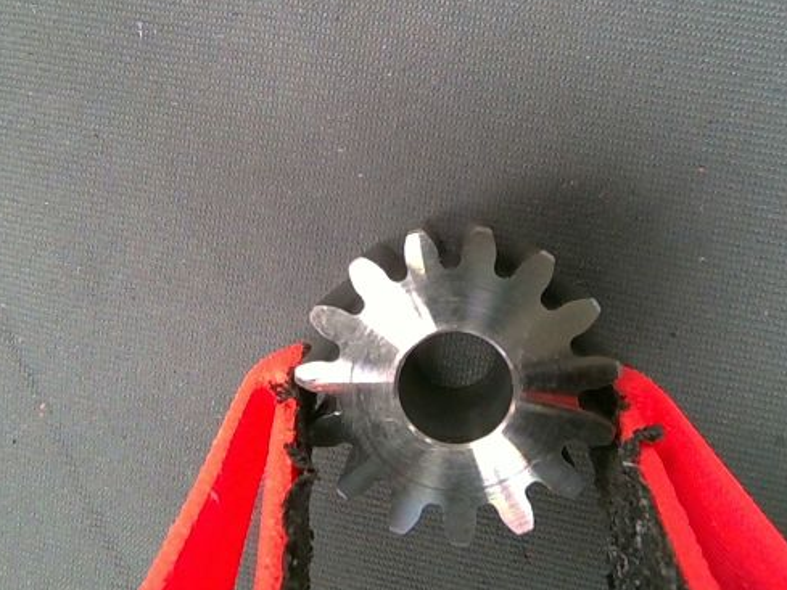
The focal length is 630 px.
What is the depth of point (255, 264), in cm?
11.3
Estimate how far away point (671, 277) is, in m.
0.106
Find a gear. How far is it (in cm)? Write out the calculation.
Pixel: (461, 449)
Edge pixels: (409, 235), (509, 528)
Size in the image = sqrt((509 - 409)^2 + (528 - 235)^2) = 310 px
Real size ≈ 4.2 cm
Distance = focal length * real size / size in the image = 630 * 4.2 / 310 = 8.5 cm
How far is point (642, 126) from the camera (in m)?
0.105
